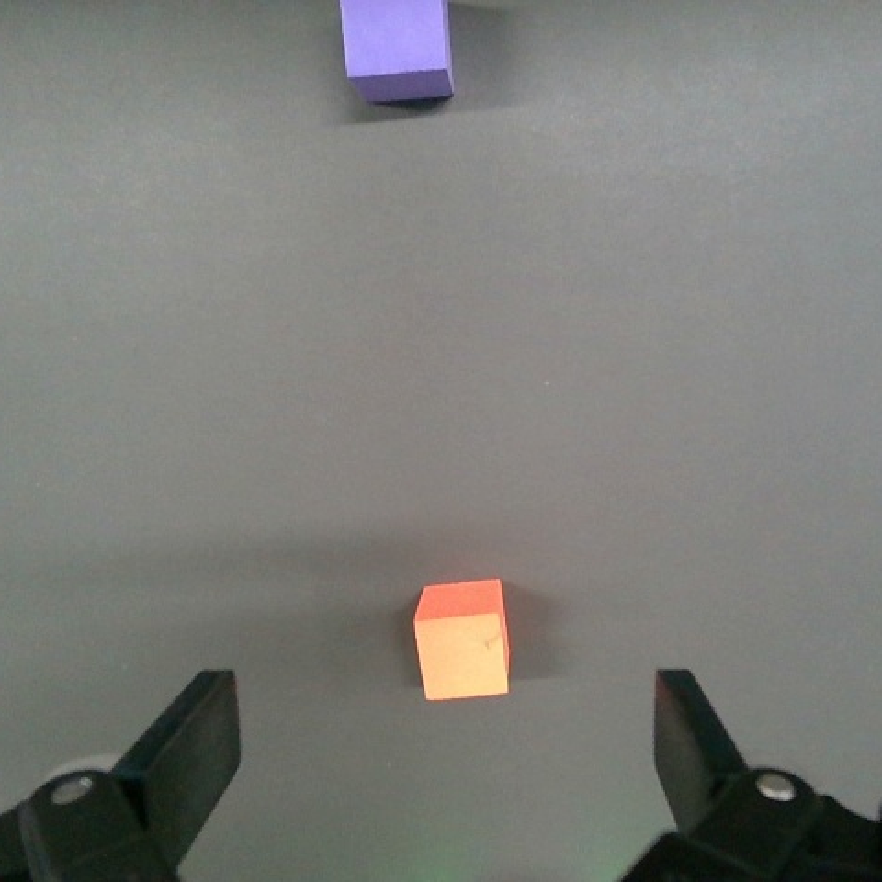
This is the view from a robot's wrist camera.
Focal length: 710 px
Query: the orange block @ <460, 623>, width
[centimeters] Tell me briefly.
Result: About 6.2 cm, judging by the image.
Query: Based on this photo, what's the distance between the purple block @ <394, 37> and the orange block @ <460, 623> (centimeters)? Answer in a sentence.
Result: My estimate is 37.6 cm.
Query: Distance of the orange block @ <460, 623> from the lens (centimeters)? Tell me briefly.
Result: Depth: 49.4 cm.
